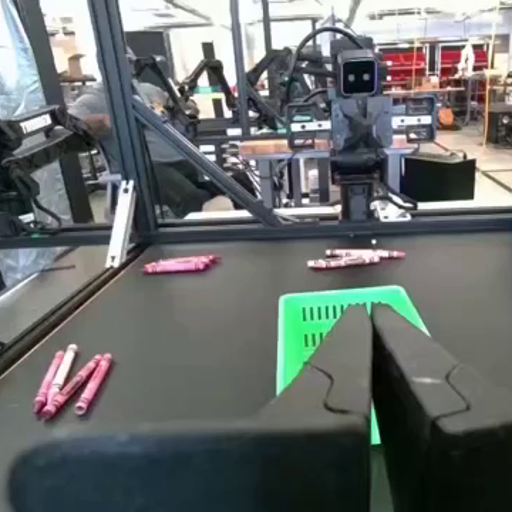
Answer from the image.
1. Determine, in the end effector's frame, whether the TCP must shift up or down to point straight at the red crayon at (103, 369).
down
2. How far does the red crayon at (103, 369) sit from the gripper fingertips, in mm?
~386 millimeters
